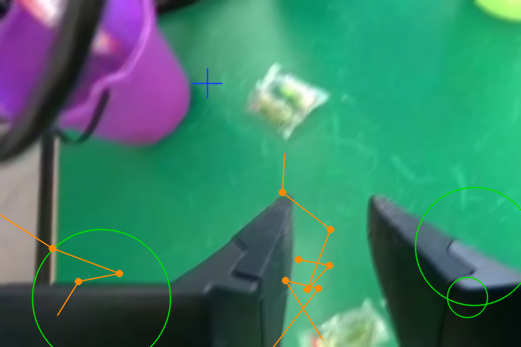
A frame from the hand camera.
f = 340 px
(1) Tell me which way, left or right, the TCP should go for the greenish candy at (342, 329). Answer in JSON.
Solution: {"result": "right"}
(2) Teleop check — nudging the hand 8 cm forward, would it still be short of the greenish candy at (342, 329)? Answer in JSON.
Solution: {"result": true}
